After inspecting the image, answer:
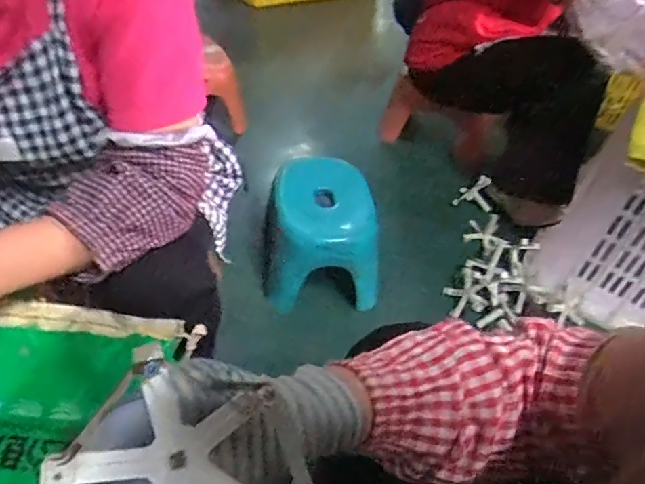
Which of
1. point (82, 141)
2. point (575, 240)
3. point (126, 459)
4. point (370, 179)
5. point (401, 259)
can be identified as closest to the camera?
point (126, 459)

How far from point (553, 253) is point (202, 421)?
1.052 metres

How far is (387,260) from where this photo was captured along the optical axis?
4.039ft

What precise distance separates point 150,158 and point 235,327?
0.578 metres

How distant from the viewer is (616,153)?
1.049m

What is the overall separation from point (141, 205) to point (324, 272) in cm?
52.4

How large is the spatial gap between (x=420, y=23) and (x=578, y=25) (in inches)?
15.81

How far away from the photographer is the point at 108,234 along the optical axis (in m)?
0.470

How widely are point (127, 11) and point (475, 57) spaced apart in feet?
3.277

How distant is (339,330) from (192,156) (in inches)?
24.42

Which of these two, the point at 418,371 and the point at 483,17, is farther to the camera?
the point at 483,17

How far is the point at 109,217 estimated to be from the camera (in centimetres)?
46.9

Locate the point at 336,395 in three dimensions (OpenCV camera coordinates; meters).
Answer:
(0.008, 0.094, 0.306)

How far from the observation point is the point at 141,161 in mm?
513

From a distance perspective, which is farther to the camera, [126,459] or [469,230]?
[469,230]

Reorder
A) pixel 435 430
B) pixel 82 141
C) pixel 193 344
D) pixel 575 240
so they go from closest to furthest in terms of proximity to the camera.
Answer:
pixel 435 430 → pixel 193 344 → pixel 82 141 → pixel 575 240

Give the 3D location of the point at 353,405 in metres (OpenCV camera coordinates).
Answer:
(0.019, 0.099, 0.306)

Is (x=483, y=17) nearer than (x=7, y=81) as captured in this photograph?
No

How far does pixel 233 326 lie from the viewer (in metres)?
1.029

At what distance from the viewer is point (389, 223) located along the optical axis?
1202 mm

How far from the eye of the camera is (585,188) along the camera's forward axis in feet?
3.755

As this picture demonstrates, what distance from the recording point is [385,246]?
1.223 meters

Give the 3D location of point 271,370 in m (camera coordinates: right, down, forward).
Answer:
(-0.108, 0.272, 1.066)
